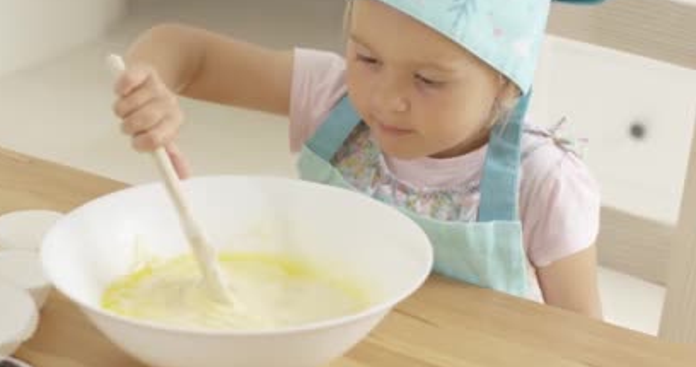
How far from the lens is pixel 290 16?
160 inches

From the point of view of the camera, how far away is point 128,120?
124cm

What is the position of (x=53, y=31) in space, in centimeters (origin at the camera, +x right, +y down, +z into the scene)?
(-72, -37, 373)

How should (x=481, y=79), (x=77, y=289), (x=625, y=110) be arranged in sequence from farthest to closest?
(x=625, y=110), (x=481, y=79), (x=77, y=289)

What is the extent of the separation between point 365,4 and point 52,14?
2.43 meters

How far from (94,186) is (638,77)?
1.64 meters

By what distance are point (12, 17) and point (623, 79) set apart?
149cm

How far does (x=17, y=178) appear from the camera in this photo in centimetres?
149

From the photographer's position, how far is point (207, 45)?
5.39 feet

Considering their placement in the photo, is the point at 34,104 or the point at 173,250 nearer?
the point at 173,250

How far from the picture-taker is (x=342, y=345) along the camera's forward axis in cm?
112

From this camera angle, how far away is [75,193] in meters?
1.46

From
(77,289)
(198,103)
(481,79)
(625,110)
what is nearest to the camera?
(77,289)

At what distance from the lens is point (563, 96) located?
2.99 metres

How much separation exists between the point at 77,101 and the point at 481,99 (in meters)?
2.19

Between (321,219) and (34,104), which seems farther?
(34,104)

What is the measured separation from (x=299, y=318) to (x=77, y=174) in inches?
15.3

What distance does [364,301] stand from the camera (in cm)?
127

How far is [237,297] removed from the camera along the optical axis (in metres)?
1.25

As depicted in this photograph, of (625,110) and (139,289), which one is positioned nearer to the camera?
(139,289)

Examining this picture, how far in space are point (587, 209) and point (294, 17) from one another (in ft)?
8.49

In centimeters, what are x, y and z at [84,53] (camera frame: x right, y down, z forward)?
(-66, -32, 377)

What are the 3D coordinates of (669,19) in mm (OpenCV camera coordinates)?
(313, -159, 1489)
